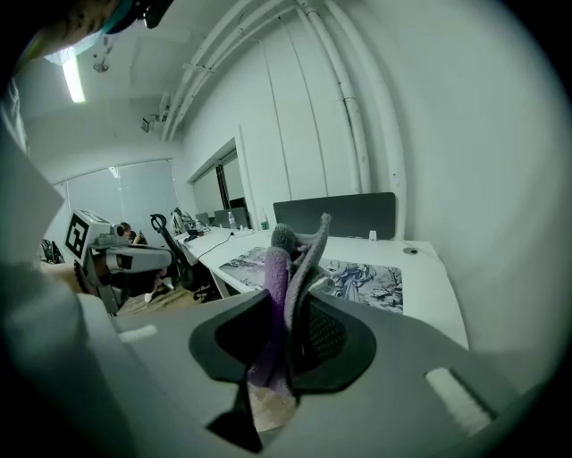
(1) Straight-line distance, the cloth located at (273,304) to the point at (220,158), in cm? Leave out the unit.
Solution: 221.3
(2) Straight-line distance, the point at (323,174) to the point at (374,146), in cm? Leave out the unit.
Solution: 36.0
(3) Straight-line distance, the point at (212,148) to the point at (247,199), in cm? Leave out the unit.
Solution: 103.3
